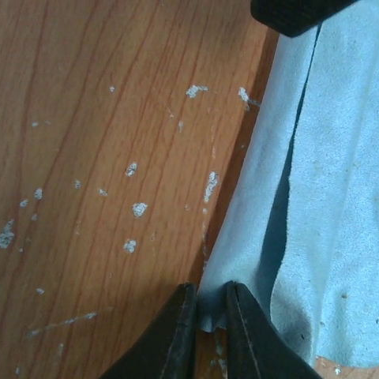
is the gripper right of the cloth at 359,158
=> Nope
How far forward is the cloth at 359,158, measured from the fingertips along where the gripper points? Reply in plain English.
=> Counting only the direction the gripper points, the cloth at 359,158 is ahead of the jaw tips by 0.03 meters.
